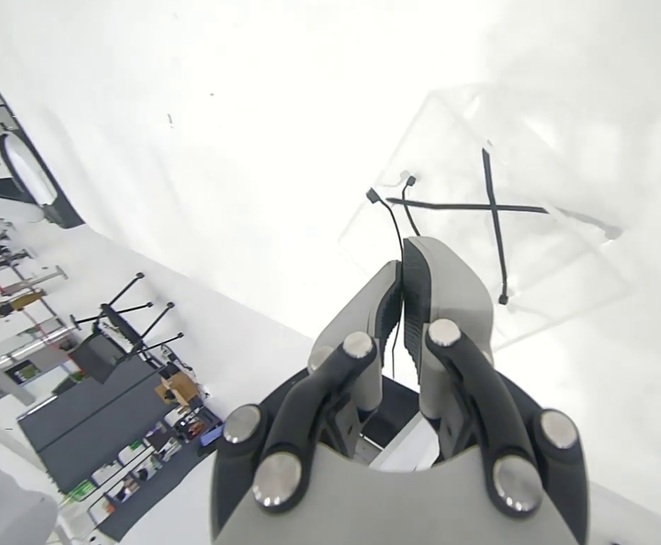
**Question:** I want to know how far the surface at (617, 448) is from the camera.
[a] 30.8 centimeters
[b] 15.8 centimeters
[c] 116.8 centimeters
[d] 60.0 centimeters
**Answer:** b

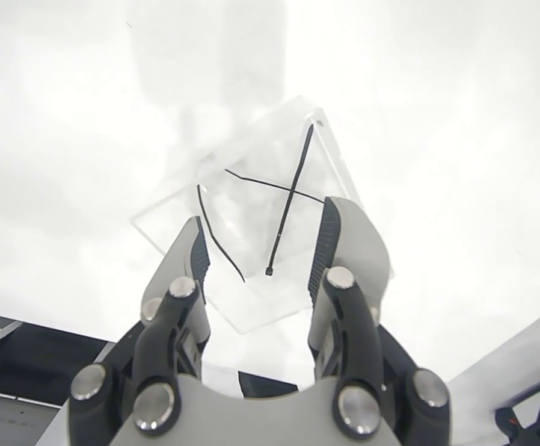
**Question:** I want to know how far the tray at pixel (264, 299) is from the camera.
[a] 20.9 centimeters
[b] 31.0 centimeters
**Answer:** a

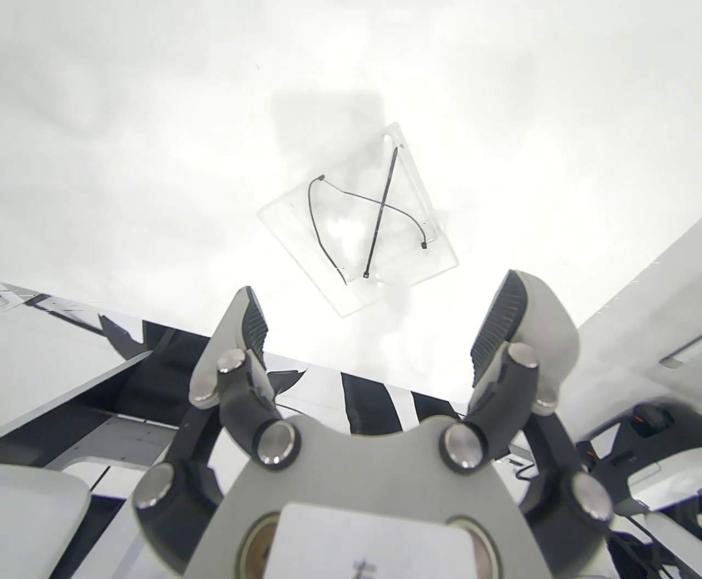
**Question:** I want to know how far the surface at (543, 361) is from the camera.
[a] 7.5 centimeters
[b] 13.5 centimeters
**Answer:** a

